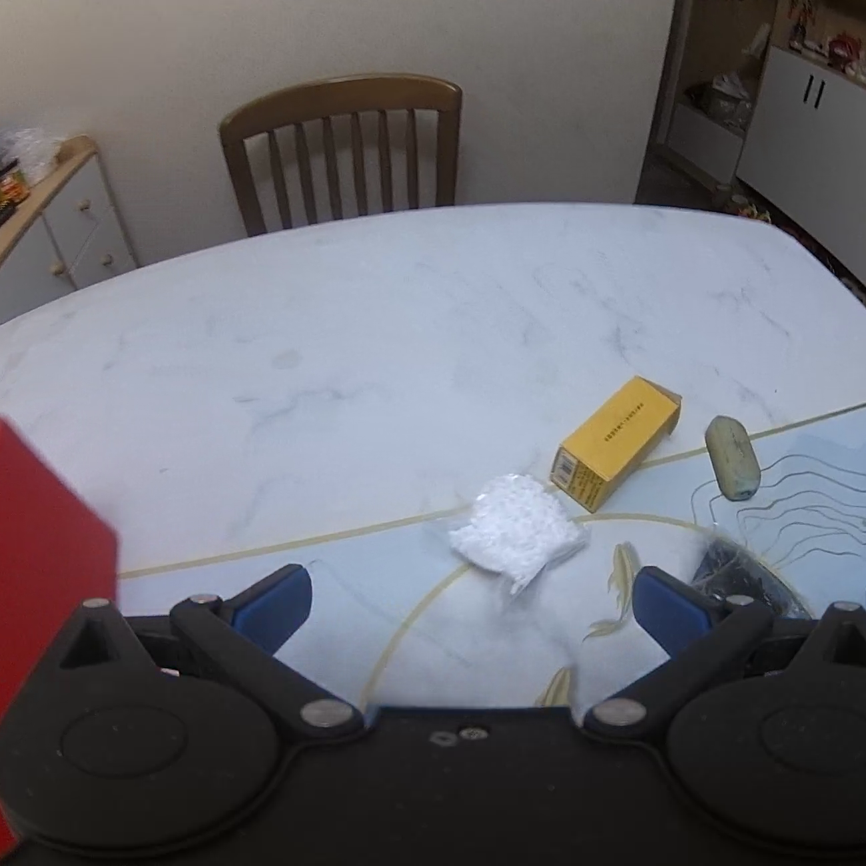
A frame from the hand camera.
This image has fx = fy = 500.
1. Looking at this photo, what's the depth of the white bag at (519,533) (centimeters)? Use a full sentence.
The white bag at (519,533) sits 21.6 centimeters from the camera.
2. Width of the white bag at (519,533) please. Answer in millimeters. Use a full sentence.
To grasp the white bag at (519,533), the gripper must open about 44 millimeters.
